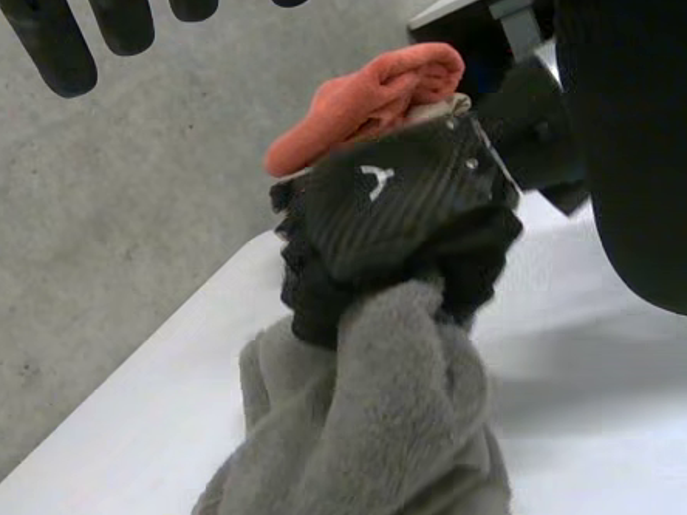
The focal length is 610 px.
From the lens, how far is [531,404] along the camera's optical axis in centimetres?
38.3

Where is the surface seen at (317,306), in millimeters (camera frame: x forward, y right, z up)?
(287, -12, -23)

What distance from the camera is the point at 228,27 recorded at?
1.071 metres

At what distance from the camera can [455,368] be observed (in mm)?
274

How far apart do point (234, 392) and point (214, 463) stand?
0.094 m

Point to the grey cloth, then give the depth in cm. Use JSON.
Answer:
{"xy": [367, 464], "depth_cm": 26.4}

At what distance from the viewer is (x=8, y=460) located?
64.1 centimetres

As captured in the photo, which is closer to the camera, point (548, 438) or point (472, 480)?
point (472, 480)

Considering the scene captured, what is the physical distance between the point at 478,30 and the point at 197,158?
1263mm

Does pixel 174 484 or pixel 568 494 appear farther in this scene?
pixel 174 484

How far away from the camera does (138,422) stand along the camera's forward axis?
1.958 ft

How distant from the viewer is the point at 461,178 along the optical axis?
27.0cm

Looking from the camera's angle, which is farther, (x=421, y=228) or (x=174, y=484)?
(x=174, y=484)

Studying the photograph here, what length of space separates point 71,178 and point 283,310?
1.105 ft

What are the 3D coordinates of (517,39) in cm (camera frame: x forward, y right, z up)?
(164.1, 47.0, 59.3)

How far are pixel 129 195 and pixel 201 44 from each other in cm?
33.5

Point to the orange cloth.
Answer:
[367, 101]

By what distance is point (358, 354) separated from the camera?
267mm

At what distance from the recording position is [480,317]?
1.609 ft
